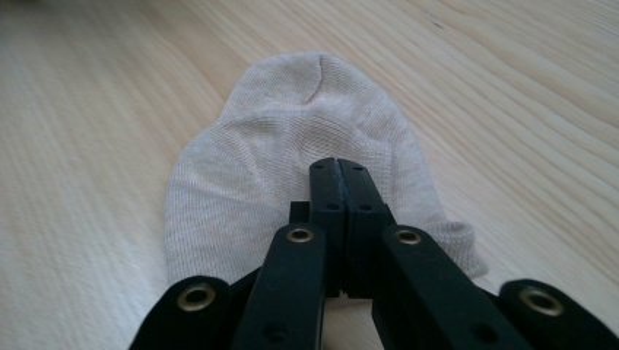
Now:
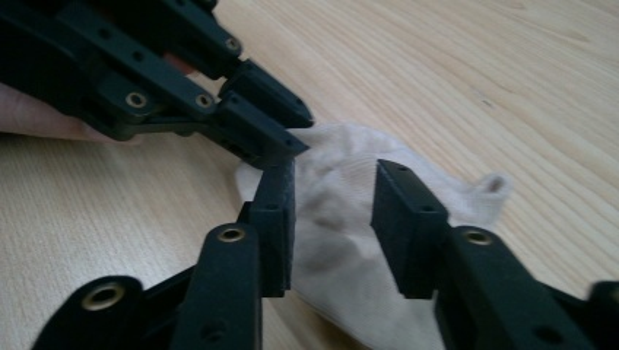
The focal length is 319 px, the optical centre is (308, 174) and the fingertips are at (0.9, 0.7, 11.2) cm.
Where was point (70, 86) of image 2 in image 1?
out of view
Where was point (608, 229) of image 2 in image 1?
[555, 139]
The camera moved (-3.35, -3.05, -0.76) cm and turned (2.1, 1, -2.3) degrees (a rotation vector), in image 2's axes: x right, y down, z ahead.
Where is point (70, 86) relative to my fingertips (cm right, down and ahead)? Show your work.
Match in image 1: out of view, so can't triangulate
Depth by eye ≈ 9.4 cm
Right of the camera = (x − centre x) × depth ÷ focal length = (70 − 308) × 9.4 ÷ 319 = -7.0 cm
Down from the camera = (y − centre y) × depth ÷ focal length = (86 − 174) × 9.4 ÷ 319 = -2.6 cm
Offset = (right, down, depth) − fingertips = (-7.0, -2.6, 9.4) − (0.9, 0.7, 11.2) = (-7.9, -3.3, -1.8) cm
Between the fingers? no
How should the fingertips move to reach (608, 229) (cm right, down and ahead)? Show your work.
Match in image 1: (555, 139)
Lens distortion: small
Corrected for the turn = (555, 139) rotated by (-2.1, -1, 2.3) degrees = (547, 161)
Shift in y = 161 − 229 = -68 px
Pixels from centre = 161 − 174 = -13 px
Depth = (focal length × move down − pixels from centre × move ahead) ÷ shift = (319 × (-3.05) − (-13) × (-0.76)) ÷ (-68) = (-972.95 − 9.88) ÷ (-68) = -982.83 ÷ (-68) = 14.5 cm
Right of the camera = (x − centre x) × depth ÷ focal length = (608 − 308) × 14.5 ÷ 319 = 13.6 cm
Down from the camera = (y − centre y) × depth ÷ focal length = (229 − 174) × 14.5 ÷ 319 = 2.5 cm
Offset = (right, down, depth) − fingertips = (13.6, 2.5, 14.5) − (0.9, 0.7, 11.2) = (12.7, 1.8, 3.3) cm
Between the fingers? no
